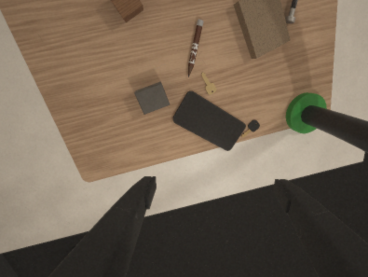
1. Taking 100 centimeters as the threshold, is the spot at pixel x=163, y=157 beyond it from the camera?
No
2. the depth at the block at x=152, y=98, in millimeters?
It's roughly 357 millimeters from the lens.
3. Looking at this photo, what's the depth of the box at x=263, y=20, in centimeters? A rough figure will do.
Looks like 35 centimeters.
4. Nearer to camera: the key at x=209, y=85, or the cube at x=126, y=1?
The cube is closer to the camera.
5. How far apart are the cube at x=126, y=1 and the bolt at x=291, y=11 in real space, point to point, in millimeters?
Around 287 millimeters.
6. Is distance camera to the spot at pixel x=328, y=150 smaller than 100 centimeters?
Yes
